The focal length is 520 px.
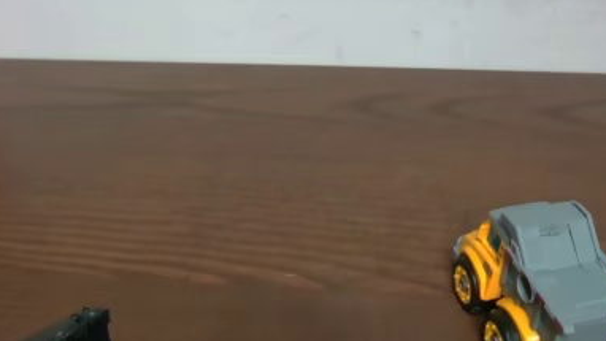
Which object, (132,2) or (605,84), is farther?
(132,2)

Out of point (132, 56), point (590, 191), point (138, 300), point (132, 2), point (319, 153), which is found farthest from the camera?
point (132, 56)

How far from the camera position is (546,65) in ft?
1.864

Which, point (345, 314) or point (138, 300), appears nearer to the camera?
point (345, 314)

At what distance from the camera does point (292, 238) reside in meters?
0.370

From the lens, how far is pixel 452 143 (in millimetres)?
460

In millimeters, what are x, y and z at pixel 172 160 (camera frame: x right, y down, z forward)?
(-114, -9, 466)

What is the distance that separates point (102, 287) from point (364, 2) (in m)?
0.399

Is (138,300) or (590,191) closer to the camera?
(138,300)

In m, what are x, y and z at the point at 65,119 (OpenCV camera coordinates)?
(-0.239, -0.052, 0.545)

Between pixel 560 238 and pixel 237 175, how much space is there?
0.268 metres

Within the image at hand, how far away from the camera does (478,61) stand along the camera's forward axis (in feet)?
1.908

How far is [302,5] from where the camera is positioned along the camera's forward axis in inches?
23.06

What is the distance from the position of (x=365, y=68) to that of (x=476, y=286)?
37.4 cm

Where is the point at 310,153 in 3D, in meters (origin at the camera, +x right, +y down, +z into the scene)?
(0.007, -0.016, 0.461)

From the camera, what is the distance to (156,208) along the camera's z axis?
41.0cm

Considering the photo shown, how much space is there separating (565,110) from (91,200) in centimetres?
44.7

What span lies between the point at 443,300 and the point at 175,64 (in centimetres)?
46.8

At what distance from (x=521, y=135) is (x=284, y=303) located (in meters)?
0.281

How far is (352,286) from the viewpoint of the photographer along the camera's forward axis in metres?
0.329

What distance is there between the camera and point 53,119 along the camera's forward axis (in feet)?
1.793

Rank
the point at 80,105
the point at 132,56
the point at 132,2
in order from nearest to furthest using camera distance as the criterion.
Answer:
the point at 80,105 < the point at 132,2 < the point at 132,56

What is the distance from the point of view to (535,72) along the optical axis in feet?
1.879
